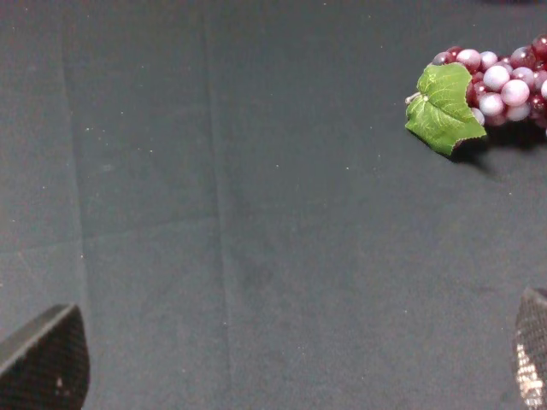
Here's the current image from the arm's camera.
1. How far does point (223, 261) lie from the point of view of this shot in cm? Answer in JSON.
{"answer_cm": 36.3}
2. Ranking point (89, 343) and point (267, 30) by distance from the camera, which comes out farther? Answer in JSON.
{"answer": "point (267, 30)"}
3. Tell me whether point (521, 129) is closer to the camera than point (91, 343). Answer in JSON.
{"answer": false}
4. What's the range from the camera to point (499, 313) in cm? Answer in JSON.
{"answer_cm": 34.7}
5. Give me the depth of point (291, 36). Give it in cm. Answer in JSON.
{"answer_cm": 47.6}
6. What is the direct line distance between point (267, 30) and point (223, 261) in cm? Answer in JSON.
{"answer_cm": 23.5}
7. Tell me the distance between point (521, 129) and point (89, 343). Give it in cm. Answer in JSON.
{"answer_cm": 36.1}
